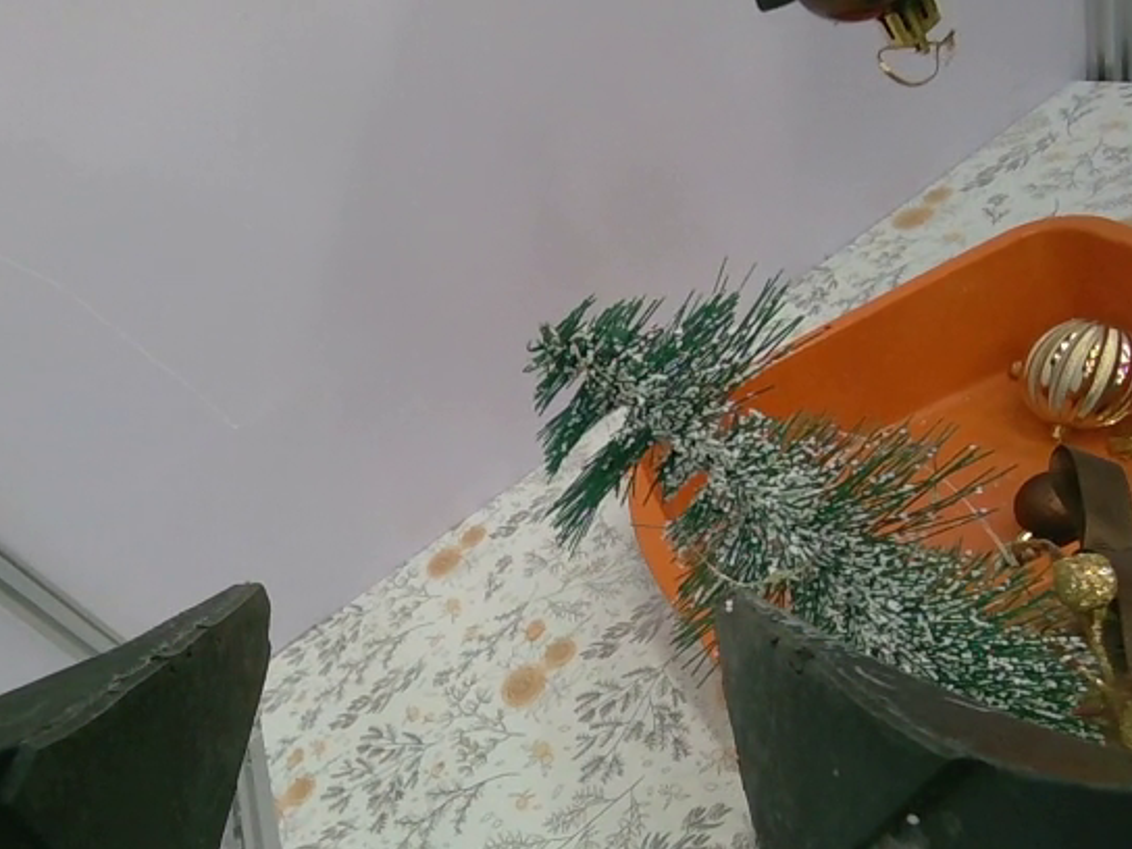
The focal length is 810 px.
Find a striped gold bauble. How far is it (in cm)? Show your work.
Position in the image: (1081, 375)
Opposite edges: (1062, 326), (1104, 425)
Span in the image = √((1104 − 1062)² + (425 − 326)²) = 108 px
Physical span ≈ 7.3 cm
Distance from the camera = focal length × physical span ÷ span in the image = 810 × 7.3 ÷ 108 = 54.8 cm
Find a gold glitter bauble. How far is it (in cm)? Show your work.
Position in the image: (1085, 575)
Opposite edges: (1084, 554), (1084, 612)
Span in the image = 612 − 554 = 58 px
Physical span ≈ 1.3 cm
Distance from the camera = focal length × physical span ÷ span in the image = 810 × 1.3 ÷ 58 = 18.2 cm
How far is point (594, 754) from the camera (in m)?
0.592
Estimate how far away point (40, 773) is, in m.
0.076
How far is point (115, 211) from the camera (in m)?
0.611
